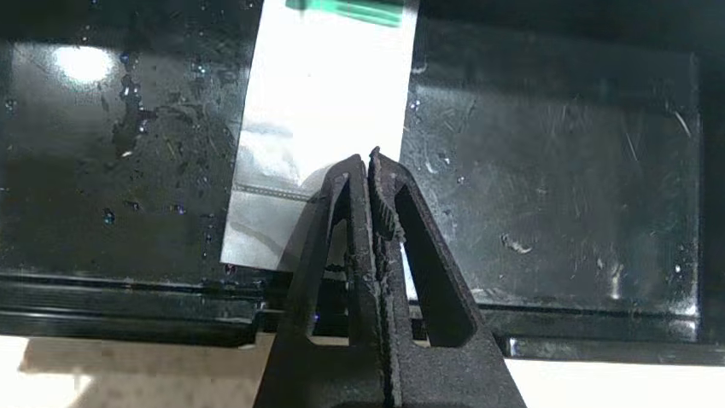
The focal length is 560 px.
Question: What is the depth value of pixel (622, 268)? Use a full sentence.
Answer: The camera's distance to pixel (622, 268) comes out to 15.5 cm.

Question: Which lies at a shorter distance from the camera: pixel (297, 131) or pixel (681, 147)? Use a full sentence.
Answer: Between pixel (681, 147) and pixel (297, 131), the nearer to the camera turns out to be pixel (297, 131).

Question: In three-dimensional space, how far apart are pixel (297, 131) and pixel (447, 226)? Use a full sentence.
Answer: As the crow flies, pixel (297, 131) to pixel (447, 226) is 4.6 cm.

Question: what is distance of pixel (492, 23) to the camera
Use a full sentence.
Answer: In camera coordinates, pixel (492, 23) has a depth of 15.4 cm.

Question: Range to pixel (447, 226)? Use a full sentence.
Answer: The z-distance from the camera to pixel (447, 226) is 14.7 cm.

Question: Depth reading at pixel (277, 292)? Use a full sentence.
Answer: Relative to the camera, pixel (277, 292) sits at a depth of 13.8 cm.

